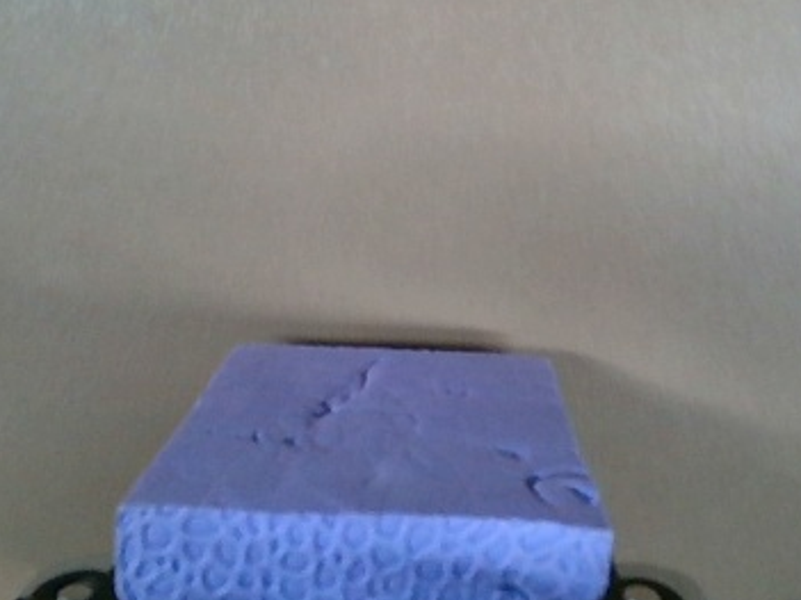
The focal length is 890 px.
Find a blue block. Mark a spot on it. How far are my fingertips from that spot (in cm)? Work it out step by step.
Where the fingertips would meet: at (380, 540), depth ≈ 16.4 cm
Blue block: at (350, 498), depth ≈ 11.2 cm
Ahead = object depth − fingertip depth = 11.2 − 16.4 = -5.2 cm
Right of the fingertips ≈ -0.1 cm
Down from the fingertips ≈ -2.5 cm
Straight-line distance = √(ahead² + right² + down²) = √((-5.2)² + (-0.1)² + (-2.5)²) = 5.8 cm
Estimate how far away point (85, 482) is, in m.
0.186
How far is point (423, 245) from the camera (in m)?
0.179
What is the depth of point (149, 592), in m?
0.109
